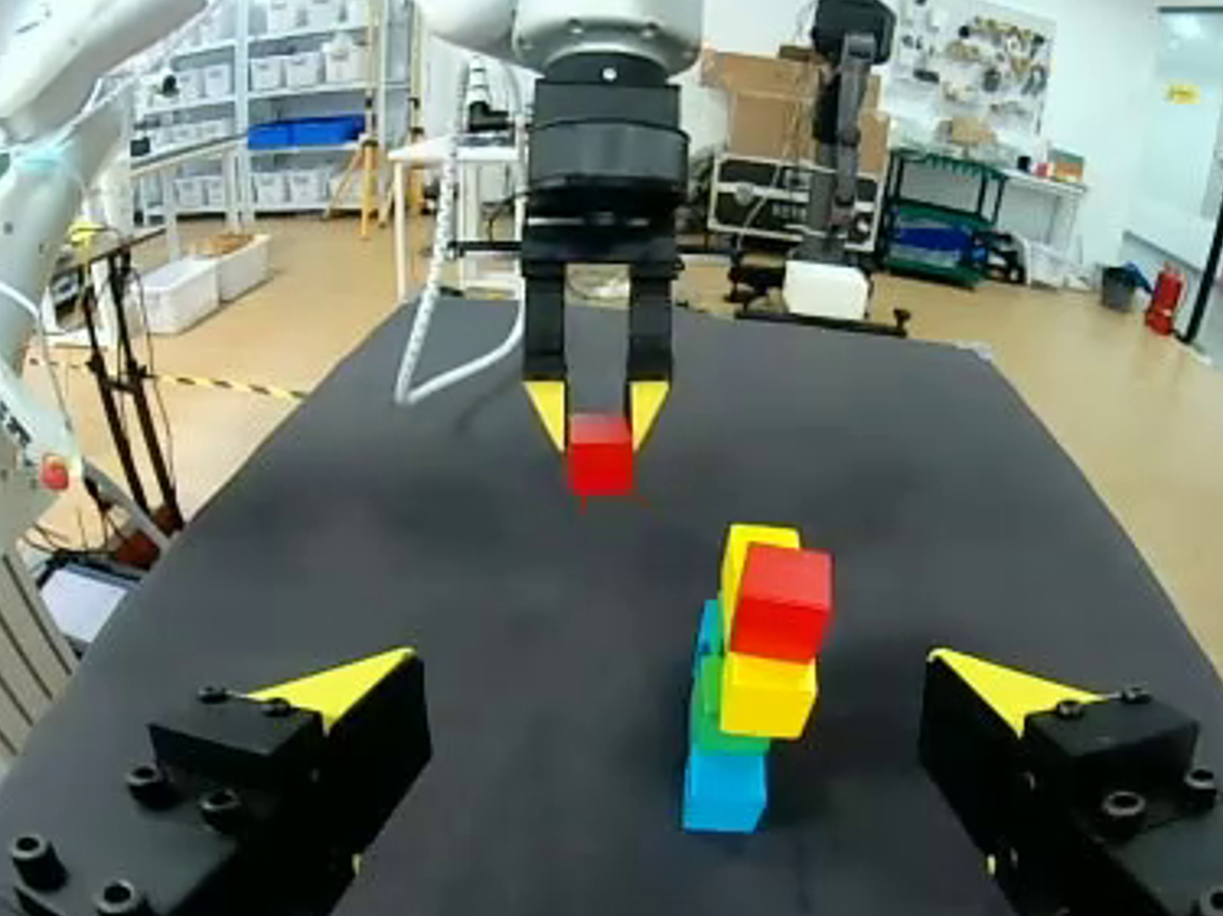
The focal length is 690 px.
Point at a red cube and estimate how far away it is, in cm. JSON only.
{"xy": [784, 591], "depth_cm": 22.2}
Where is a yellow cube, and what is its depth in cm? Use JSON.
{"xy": [768, 695], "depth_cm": 22.6}
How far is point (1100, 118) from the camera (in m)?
3.923
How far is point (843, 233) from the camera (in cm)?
264.3
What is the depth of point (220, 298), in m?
2.646
